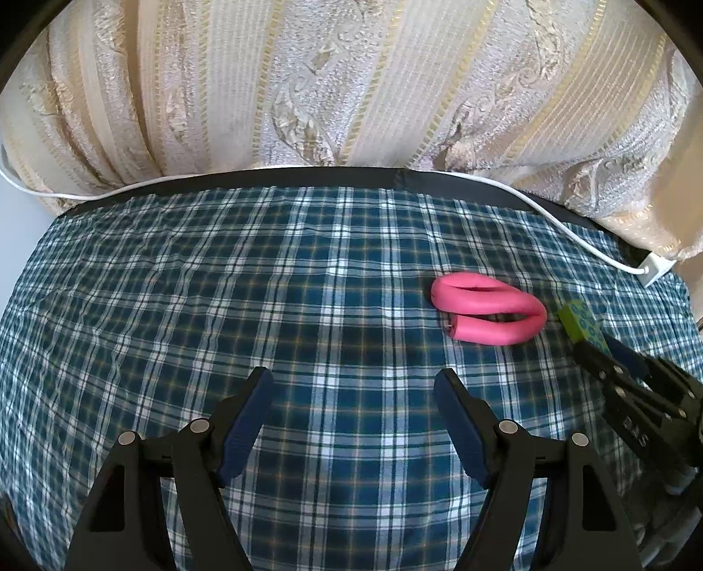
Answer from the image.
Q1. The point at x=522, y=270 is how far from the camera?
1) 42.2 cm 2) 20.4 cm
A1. 2) 20.4 cm

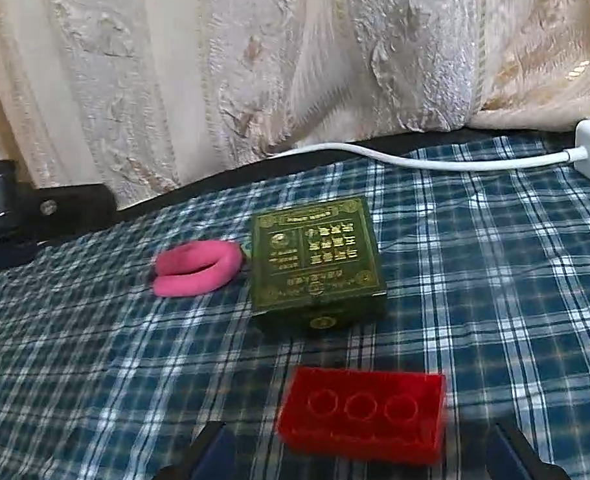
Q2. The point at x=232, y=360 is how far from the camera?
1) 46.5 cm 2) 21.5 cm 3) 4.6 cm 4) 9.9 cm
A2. 2) 21.5 cm

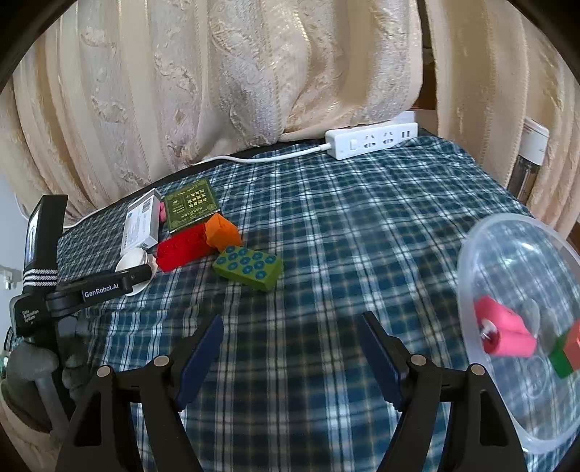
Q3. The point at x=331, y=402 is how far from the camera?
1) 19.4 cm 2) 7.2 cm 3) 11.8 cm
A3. 3) 11.8 cm

